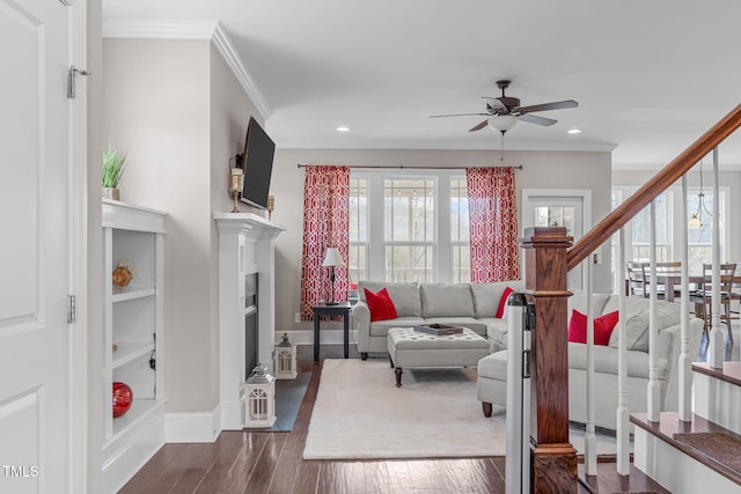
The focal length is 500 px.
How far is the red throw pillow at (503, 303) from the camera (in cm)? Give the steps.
Edge pixels: (509, 286), (496, 318)
True size ≈ 41.7 cm
Size in the image = √((509 − 496)² + (318 − 286)²) = 35 px
Depth = focal length × true size ÷ size in the image = 500 × 41.7 ÷ 35 = 595.7 cm
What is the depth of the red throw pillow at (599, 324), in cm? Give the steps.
Edge pixels: (568, 324), (617, 324)
True size ≈ 33.4 cm
Size in the image = 617 − 568 = 49 px
Depth = focal length × true size ÷ size in the image = 500 × 33.4 ÷ 49 = 340.8 cm
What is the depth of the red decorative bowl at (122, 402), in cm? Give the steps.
Edge pixels: (120, 381), (120, 417)
True size ≈ 20.8 cm
Size in the image = 417 − 381 = 36 px
Depth = focal length × true size ÷ size in the image = 500 × 20.8 ÷ 36 = 288.9 cm
